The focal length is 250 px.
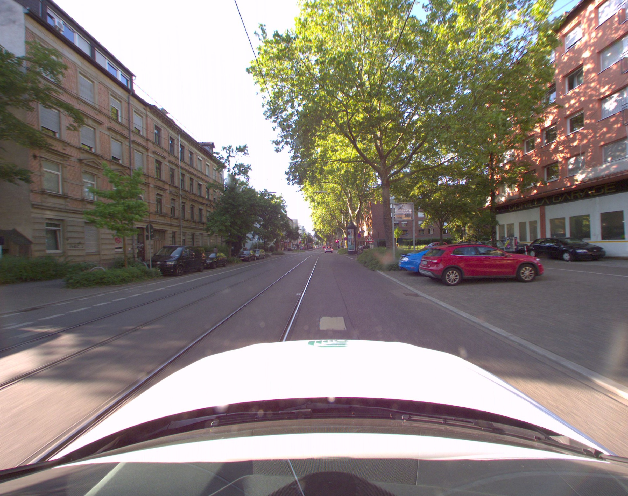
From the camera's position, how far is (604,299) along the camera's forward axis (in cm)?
593

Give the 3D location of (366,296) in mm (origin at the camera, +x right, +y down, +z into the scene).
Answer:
(1610, 1447, 7615)

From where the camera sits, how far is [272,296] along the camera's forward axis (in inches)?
301

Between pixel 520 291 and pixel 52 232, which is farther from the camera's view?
pixel 52 232

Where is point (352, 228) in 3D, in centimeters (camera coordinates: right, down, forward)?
(615, -303, 3967)

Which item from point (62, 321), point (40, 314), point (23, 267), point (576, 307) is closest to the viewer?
point (576, 307)

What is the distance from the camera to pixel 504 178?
60.3 feet

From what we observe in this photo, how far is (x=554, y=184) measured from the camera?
17.6 m

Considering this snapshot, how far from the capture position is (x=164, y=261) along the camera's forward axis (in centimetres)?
1613

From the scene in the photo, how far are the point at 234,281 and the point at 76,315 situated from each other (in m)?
5.78

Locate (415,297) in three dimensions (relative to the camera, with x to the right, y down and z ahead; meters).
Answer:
(3.15, 1.50, 7.64)

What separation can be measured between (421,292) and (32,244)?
20328 millimetres

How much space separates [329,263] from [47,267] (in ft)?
57.6

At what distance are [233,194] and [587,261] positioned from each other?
94.2 feet

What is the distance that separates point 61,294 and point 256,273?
313 inches

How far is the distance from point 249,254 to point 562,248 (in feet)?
97.3

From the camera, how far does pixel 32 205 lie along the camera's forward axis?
14.7 m

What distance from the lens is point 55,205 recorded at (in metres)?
15.9

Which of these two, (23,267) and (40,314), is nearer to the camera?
(40,314)

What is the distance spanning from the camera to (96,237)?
1886 cm

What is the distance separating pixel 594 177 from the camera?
14.0 m

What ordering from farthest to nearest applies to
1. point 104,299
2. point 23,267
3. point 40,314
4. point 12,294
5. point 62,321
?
point 23,267
point 12,294
point 104,299
point 40,314
point 62,321

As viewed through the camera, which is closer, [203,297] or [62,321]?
[62,321]
